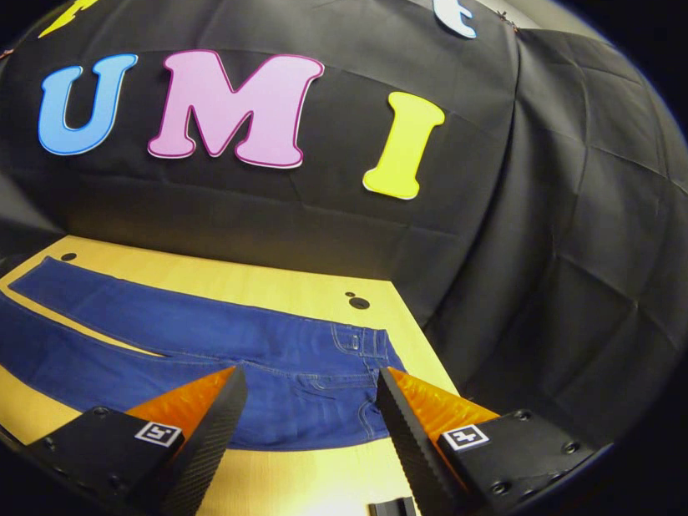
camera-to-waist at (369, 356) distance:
48.7 cm.
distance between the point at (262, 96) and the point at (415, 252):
60.2 cm.
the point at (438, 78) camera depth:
47.1 cm.
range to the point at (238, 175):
50.5 cm.
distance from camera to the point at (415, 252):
75.8 cm.
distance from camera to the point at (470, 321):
80.0 cm.
